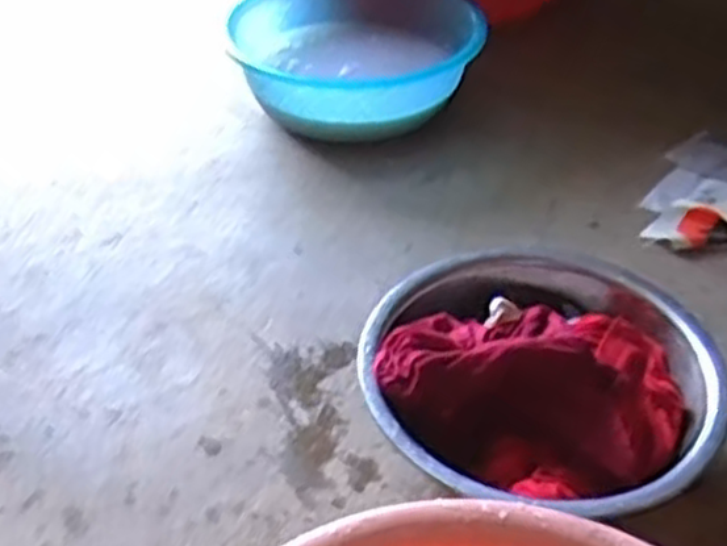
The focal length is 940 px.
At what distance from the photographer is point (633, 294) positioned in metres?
1.004

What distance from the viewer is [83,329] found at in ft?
3.538

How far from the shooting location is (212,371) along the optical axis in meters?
1.024

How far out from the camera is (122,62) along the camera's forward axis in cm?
191.5

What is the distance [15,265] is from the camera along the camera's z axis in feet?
3.850

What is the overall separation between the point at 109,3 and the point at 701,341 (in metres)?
1.554

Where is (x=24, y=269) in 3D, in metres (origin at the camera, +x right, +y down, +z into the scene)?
(-0.424, -0.005, 1.168)

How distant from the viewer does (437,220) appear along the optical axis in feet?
4.155

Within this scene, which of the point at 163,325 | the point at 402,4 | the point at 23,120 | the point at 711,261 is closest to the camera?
the point at 163,325

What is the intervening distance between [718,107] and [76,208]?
114.5cm

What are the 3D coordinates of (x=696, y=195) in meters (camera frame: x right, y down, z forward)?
(0.457, -0.106, 1.296)

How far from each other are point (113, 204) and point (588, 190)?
0.652 meters

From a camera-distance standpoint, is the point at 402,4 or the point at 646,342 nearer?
the point at 646,342

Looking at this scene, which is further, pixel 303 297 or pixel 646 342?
pixel 303 297

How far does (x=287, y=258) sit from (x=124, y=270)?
204mm

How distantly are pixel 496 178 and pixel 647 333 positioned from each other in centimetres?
36.2

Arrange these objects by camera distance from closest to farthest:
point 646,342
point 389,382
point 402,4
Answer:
point 389,382 < point 646,342 < point 402,4

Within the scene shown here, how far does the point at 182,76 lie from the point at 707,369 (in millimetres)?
1133

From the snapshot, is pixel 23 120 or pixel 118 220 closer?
pixel 118 220

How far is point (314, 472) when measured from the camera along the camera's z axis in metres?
0.908

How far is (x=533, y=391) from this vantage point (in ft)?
2.704

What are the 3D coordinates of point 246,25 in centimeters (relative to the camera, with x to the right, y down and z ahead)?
(-19.5, -41.1, 156.3)

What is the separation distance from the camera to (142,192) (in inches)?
51.61
